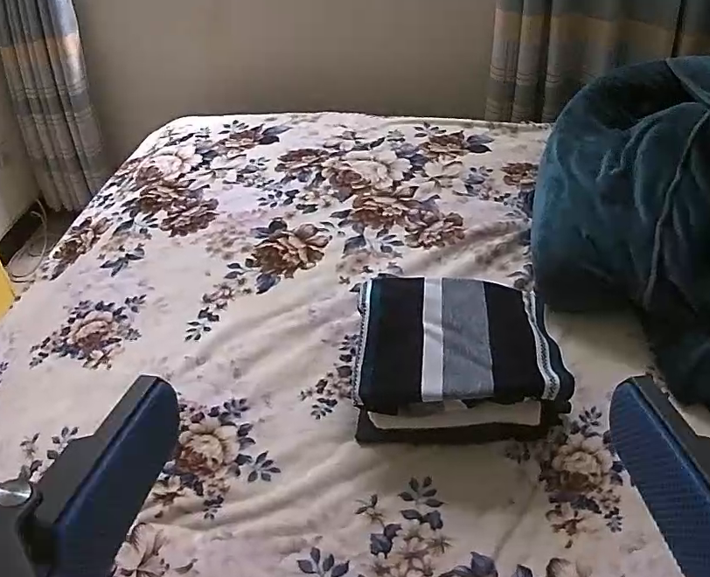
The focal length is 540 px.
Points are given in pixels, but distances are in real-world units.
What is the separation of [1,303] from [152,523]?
126.7 centimetres

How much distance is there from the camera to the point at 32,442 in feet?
2.383

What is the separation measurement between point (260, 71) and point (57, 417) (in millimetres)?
1315

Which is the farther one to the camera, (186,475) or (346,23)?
(346,23)

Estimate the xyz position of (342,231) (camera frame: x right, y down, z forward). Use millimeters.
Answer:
(-26, -118, 1100)

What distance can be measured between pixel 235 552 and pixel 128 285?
595mm

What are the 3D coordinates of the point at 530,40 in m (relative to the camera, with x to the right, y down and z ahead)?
(0.496, -0.696, 1.337)

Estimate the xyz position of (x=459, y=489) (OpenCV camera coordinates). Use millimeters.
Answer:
(138, 279, 689)

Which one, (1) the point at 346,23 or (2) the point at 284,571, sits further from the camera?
(1) the point at 346,23

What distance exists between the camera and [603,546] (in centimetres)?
59.9

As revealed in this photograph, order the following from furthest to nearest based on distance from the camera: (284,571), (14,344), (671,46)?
(671,46) > (14,344) > (284,571)

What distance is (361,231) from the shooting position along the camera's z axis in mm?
1096

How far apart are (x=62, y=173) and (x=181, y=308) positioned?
1285mm

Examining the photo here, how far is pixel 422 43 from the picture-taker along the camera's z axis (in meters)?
1.509

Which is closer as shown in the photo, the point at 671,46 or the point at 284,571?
the point at 284,571

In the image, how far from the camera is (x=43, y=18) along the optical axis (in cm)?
144.2

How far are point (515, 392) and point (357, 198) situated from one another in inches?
25.44

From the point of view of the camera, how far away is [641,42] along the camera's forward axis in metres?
1.291

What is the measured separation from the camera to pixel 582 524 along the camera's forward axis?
62.8 centimetres

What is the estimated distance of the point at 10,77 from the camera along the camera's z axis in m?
1.593

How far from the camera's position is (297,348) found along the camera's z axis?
34.84 inches

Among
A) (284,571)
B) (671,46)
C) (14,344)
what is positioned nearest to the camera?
(284,571)

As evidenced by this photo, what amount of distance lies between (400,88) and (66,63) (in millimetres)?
1178
